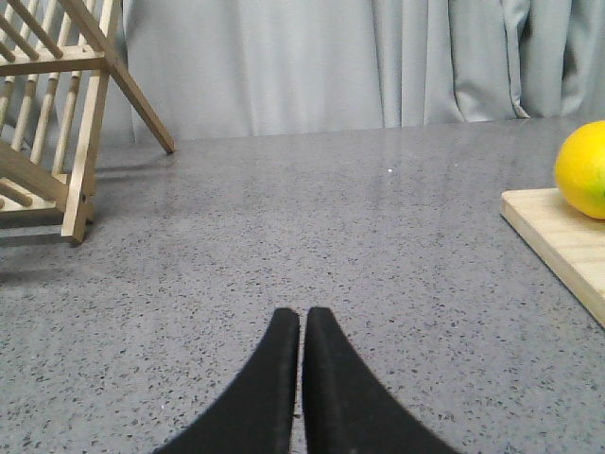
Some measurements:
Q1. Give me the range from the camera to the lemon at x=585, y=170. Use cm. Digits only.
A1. 29.8

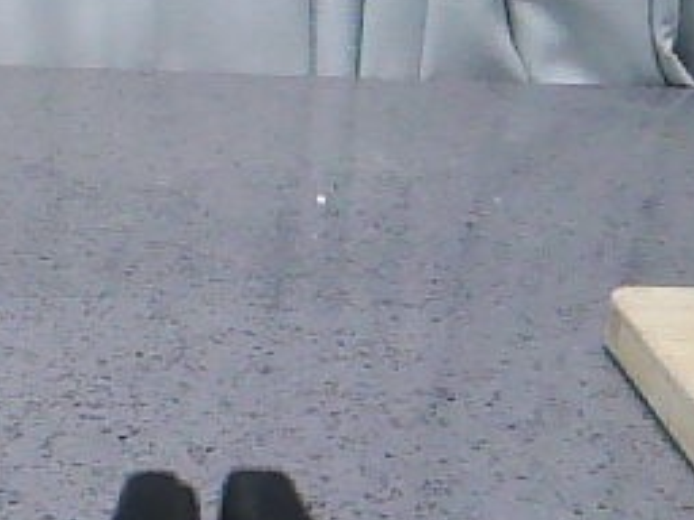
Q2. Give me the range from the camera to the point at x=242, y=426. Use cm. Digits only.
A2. 35.2

